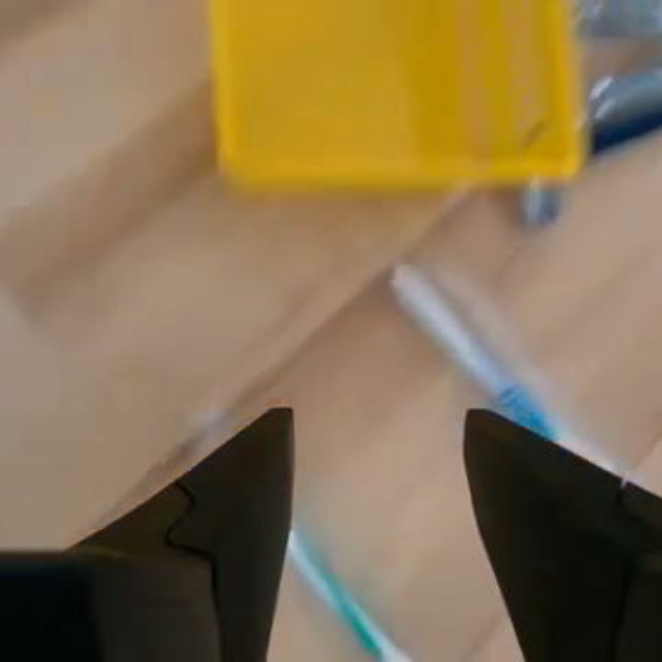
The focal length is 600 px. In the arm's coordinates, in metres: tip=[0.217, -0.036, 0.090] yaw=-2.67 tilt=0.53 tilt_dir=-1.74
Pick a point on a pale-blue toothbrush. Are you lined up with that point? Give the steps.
Pale-blue toothbrush: at (467, 346)
Spot straight below the gripper: (266, 412)
Gap right in the picture ~ 0.075 m
Gap up in the picture ~ 0.022 m
Picture right, in the arm's axes = (cos(yaw), sin(yaw)) = (cos(-2.67), sin(-2.67)) = (-0.891, -0.454)
Picture up, in the arm's axes = (-sin(yaw), cos(yaw)) = (0.454, -0.891)
Move = gap right * picture right + gap up * picture up = 0.075 * (-0.891, -0.454) + 0.022 * (0.454, -0.891) = (-0.057, -0.054) m
Target = tip + move = (0.217, -0.036) + (-0.057, -0.054) = (0.160, -0.090) m
Distance to move = sqrt((-0.057)**2 + (-0.054)**2) = 0.079 m
Lined up (within 0.02 m)? 0.079 >= 0.02, so no
